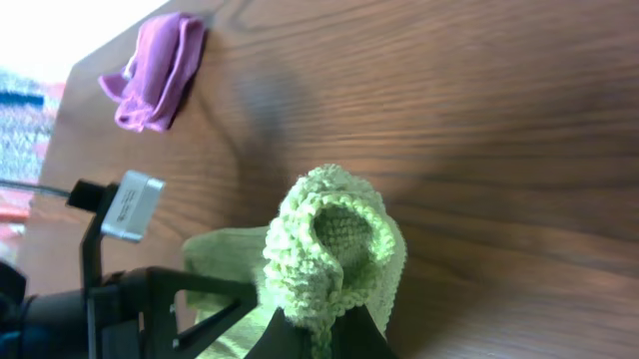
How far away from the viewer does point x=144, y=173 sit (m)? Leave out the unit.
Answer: 0.410
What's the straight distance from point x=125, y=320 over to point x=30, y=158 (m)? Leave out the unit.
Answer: 0.883
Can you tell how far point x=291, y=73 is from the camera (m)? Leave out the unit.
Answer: 0.289
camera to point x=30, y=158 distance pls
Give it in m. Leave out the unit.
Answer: 0.802
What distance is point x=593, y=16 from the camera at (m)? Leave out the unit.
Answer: 0.163
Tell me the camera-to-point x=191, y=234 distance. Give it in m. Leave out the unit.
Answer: 0.322
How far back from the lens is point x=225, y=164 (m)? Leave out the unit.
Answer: 0.315
